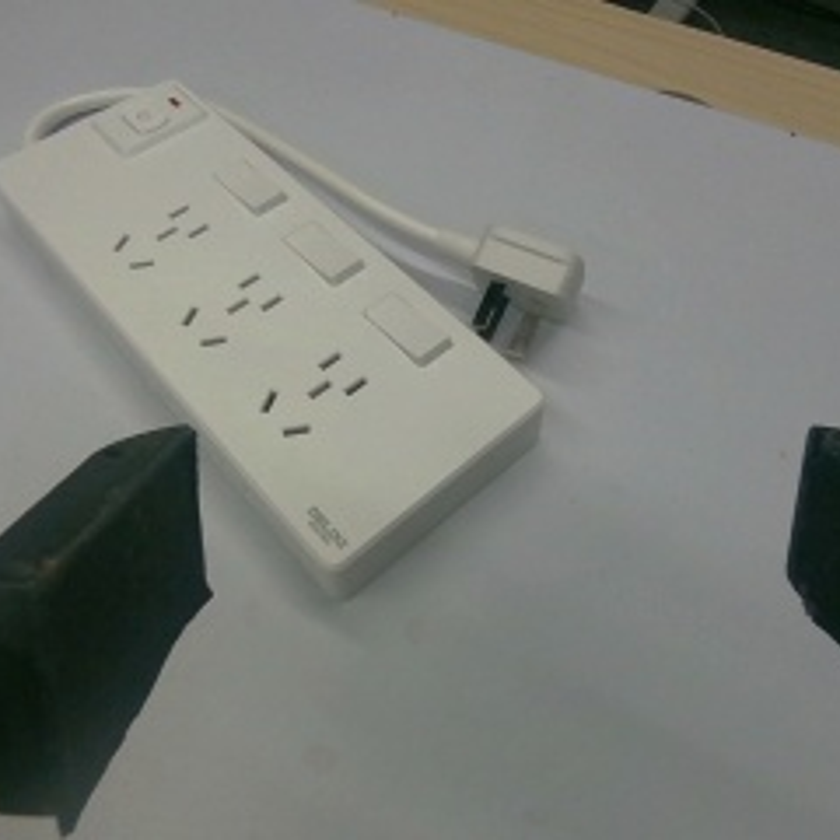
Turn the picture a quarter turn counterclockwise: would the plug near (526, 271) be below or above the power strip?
Above

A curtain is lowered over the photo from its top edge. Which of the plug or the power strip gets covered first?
The plug

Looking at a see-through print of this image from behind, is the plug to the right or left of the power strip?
Left

